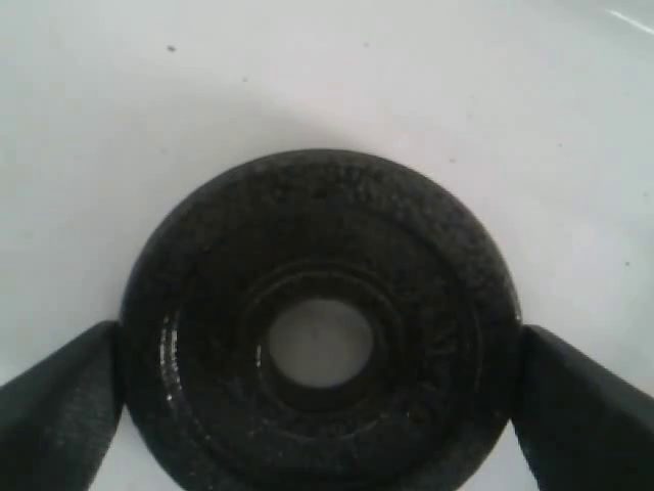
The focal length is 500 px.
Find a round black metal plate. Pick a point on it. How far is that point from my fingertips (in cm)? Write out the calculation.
Where the fingertips would meet: at (323, 358), depth ≈ 12.0 cm
Round black metal plate: at (351, 227), depth ≈ 10.3 cm
Ahead = object depth − fingertip depth = 10.3 − 12.0 = -1.7 cm
Right of the fingertips ≈ 0.6 cm
Down from the fingertips ≈ -3.1 cm
Total distance = √(ahead² + right² + down²) = √((-1.7)² + 0.6² + (-3.1)²) = 3.6 cm
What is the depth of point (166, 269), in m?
0.103
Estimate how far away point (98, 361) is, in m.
0.098
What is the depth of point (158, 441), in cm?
10.7
